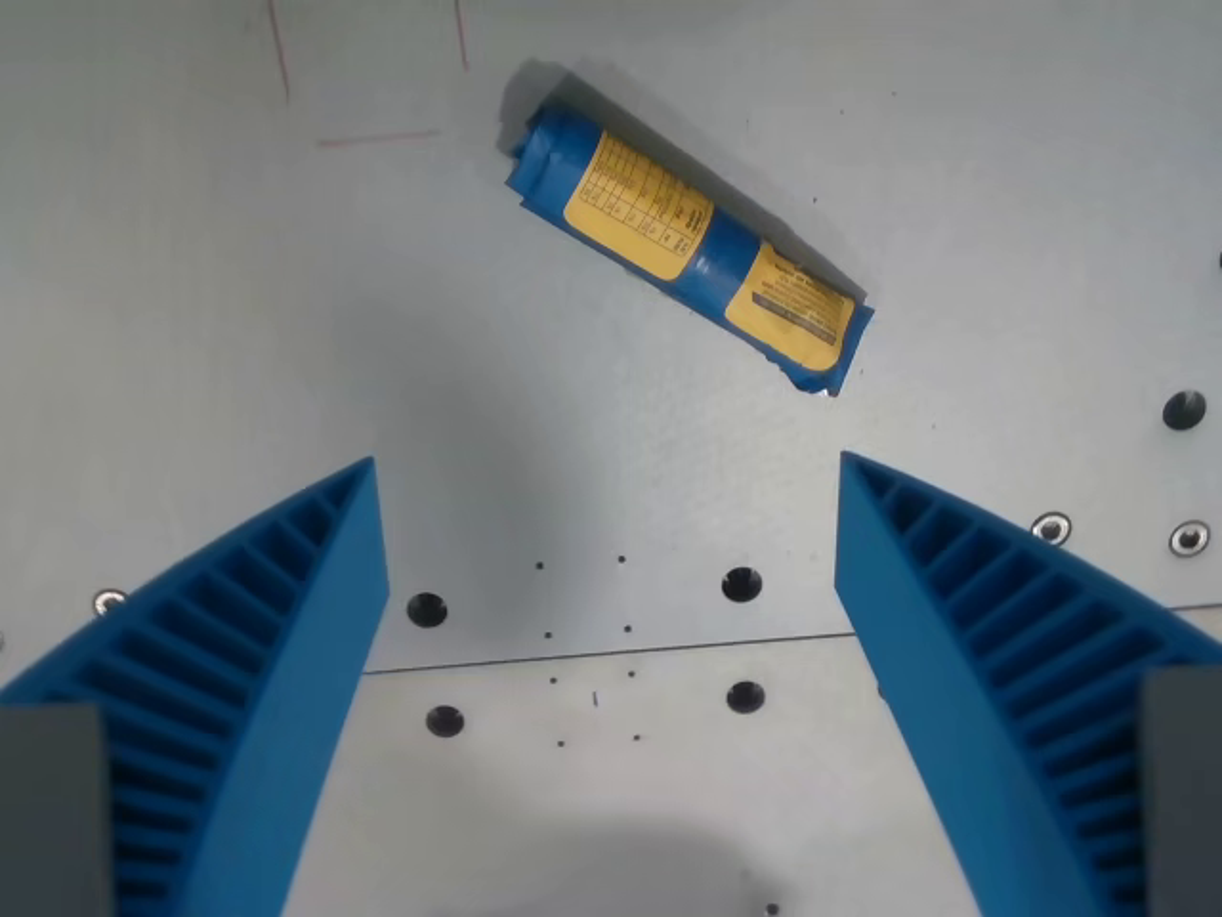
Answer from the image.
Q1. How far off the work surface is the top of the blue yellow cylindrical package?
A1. 28 mm

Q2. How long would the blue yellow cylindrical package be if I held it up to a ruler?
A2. 145 mm

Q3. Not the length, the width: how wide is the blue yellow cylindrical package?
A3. 36 mm

